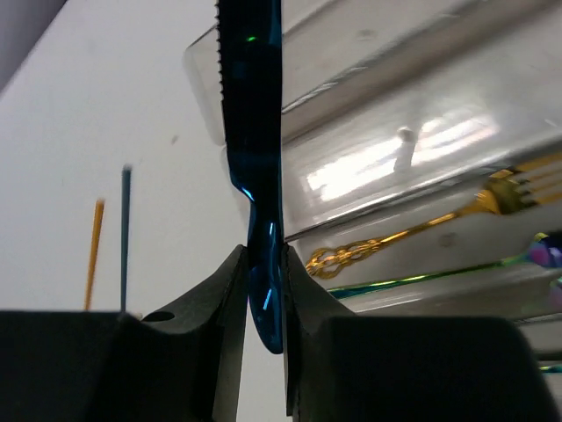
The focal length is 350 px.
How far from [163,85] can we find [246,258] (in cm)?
28.1

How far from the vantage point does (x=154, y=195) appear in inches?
14.65

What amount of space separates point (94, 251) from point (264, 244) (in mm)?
384

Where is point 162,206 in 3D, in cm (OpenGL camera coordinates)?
(-12.7, 1.1, -36.8)

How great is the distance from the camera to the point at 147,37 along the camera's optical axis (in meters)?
0.346

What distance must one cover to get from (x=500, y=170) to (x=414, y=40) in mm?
103

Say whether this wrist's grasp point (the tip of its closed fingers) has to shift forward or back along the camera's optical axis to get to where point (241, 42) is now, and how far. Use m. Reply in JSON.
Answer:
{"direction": "back", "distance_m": 0.052}

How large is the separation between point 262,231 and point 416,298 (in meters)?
0.171

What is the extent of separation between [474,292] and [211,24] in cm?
30.8

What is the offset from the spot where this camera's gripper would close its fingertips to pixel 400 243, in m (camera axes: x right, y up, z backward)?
(0.095, -0.004, -0.104)

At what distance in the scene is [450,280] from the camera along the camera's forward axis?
24.0 cm

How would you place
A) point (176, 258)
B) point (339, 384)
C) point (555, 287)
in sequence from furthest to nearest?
point (176, 258), point (555, 287), point (339, 384)

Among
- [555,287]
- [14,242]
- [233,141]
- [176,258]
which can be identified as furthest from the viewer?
[14,242]

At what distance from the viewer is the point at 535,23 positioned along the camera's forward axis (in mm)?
199

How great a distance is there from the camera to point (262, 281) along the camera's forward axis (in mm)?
142

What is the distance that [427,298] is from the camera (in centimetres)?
24.9

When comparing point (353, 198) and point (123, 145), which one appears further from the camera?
point (123, 145)

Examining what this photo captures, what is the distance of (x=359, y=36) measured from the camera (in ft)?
0.811

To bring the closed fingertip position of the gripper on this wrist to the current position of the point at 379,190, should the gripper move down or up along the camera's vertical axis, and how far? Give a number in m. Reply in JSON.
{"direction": "up", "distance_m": 0.036}

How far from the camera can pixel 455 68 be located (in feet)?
0.726

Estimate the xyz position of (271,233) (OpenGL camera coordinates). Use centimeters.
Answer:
(-0.4, -0.7, -13.3)

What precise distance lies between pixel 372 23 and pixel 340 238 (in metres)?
0.159

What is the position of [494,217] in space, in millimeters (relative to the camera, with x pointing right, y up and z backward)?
(139, -1, -222)

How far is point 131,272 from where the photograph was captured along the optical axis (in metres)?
0.408

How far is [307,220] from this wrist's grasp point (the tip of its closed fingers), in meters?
0.142

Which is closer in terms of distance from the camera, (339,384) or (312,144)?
(339,384)

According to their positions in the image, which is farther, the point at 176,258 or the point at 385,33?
the point at 176,258
